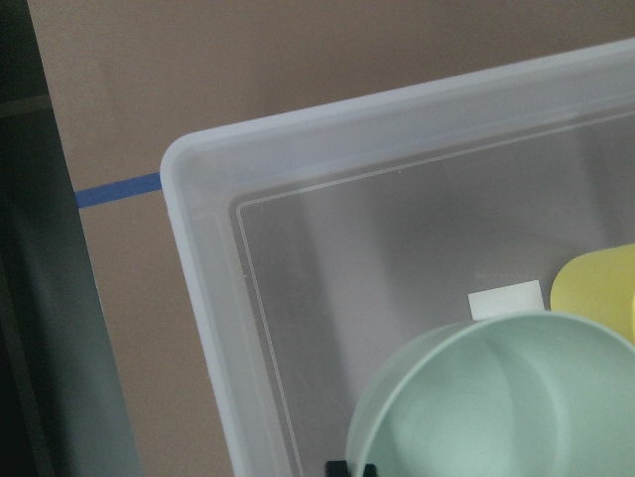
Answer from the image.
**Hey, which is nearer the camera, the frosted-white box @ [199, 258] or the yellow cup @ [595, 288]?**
the frosted-white box

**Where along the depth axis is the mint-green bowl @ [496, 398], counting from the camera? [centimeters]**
approx. 22 cm

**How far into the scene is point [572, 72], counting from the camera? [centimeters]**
approx. 19 cm

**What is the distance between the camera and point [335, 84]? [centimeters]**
approx. 28 cm

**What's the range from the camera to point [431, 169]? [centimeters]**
approx. 28 cm

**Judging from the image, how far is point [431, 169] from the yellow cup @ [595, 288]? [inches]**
approx. 4 in

